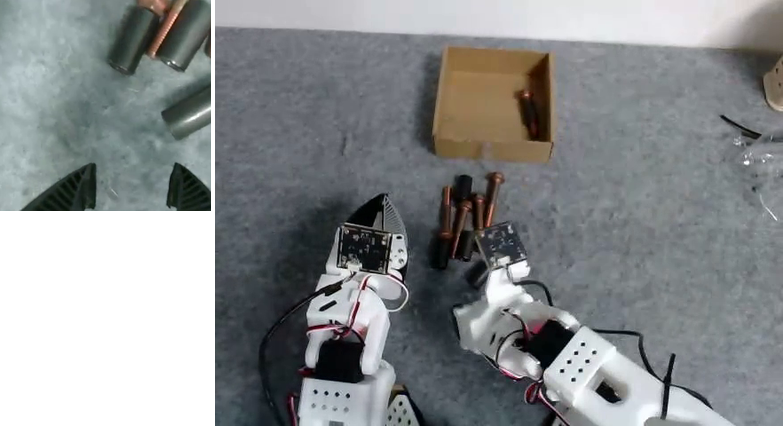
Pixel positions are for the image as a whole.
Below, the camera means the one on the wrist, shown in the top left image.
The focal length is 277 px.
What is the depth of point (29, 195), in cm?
17.9
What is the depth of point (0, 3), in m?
0.21
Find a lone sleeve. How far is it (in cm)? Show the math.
Pixel: (199, 109)
Opposite edges: (191, 94), (208, 124)
Size in the image = sqrt((208 - 191)^2 + (124 - 94)^2) = 34 px
Actual size ≈ 1.8 cm
Distance = focal length * actual size / size in the image = 277 * 1.8 / 34 = 14.7 cm
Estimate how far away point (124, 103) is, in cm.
16.3
